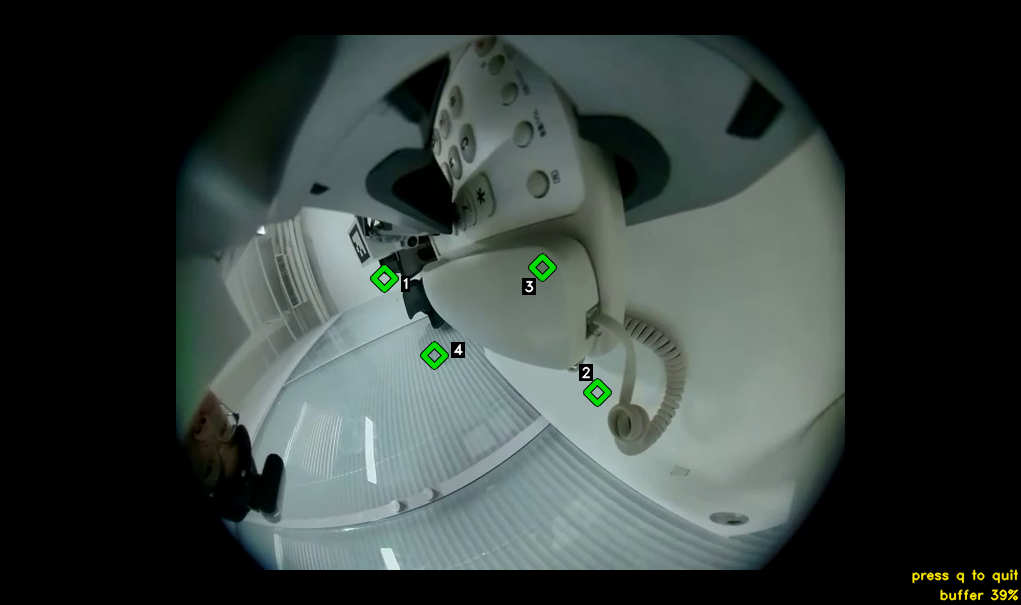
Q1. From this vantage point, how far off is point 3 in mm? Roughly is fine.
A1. 62

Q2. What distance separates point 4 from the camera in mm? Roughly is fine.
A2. 671

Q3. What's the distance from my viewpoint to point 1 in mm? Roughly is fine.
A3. 2318

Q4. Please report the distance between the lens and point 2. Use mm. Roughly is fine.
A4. 161

